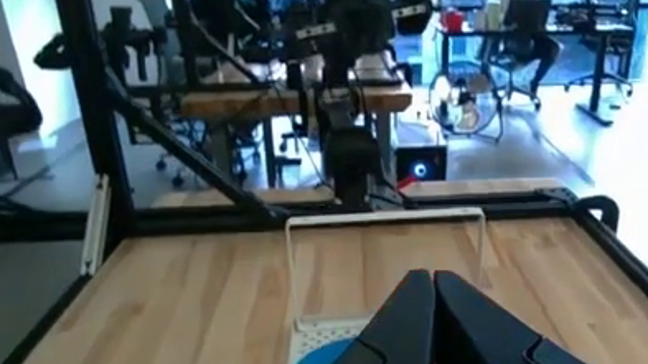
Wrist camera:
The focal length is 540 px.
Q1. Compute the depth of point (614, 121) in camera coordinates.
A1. Somewhere near 450.5 cm.

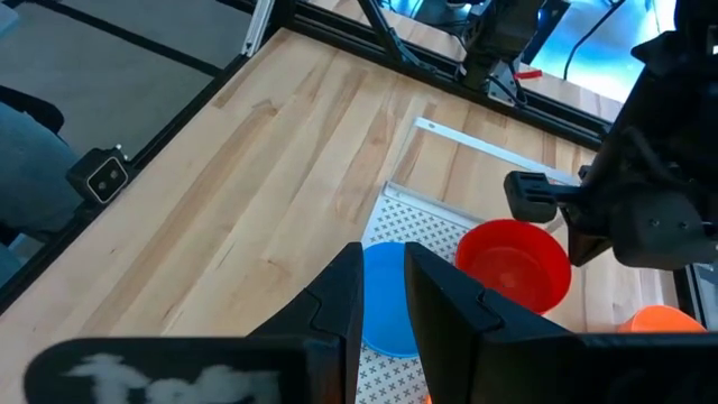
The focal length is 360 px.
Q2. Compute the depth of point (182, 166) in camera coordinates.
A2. Somewhere near 46.9 cm.

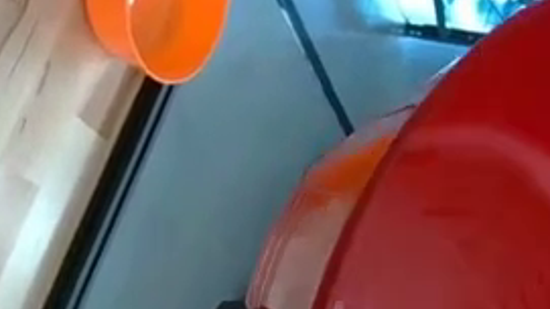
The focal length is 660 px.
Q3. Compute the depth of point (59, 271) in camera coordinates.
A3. Somewhere near 46.4 cm.

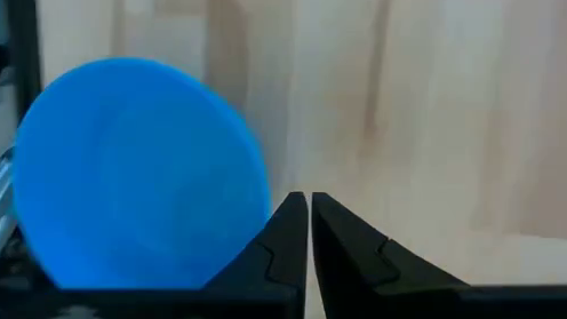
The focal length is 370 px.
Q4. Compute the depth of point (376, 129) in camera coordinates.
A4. Somewhere near 17.2 cm.

